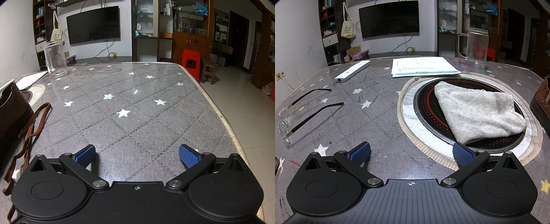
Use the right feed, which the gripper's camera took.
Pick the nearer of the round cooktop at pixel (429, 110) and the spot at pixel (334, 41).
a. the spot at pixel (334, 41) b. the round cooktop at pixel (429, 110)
b
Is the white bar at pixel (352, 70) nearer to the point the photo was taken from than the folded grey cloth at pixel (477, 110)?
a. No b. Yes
a
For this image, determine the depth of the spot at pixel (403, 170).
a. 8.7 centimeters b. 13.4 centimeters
b
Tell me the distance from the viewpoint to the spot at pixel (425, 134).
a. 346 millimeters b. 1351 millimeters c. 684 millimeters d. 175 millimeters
d
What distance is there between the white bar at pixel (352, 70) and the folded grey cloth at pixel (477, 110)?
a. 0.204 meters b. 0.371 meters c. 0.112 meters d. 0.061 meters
b
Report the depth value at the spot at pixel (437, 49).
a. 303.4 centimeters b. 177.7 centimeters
b
